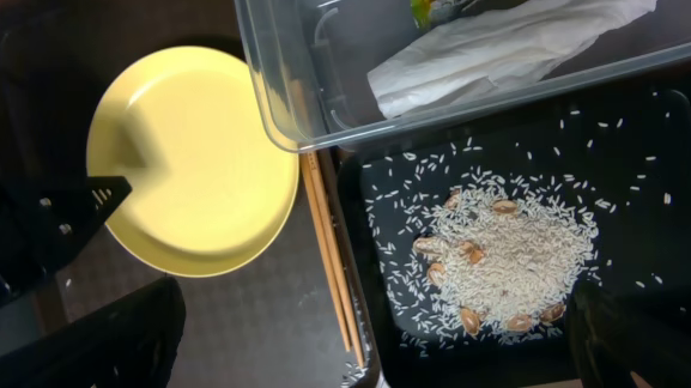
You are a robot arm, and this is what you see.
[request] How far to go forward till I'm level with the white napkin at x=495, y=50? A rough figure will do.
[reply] 205 mm
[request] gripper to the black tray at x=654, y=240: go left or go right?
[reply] right
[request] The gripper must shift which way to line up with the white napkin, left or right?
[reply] right
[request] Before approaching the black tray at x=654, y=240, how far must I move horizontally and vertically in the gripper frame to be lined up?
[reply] right by 208 mm; down by 93 mm
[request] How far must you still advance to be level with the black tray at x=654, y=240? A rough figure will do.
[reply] 167 mm
